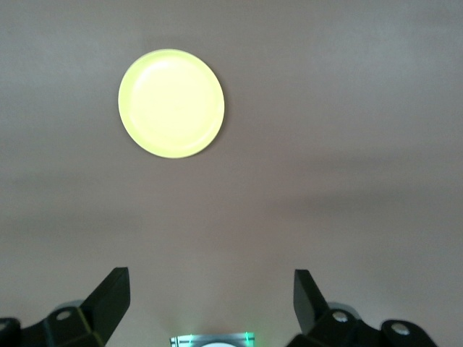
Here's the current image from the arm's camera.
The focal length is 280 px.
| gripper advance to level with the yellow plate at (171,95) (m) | 0.36 |
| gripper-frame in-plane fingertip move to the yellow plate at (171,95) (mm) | left 97 / up 161 |
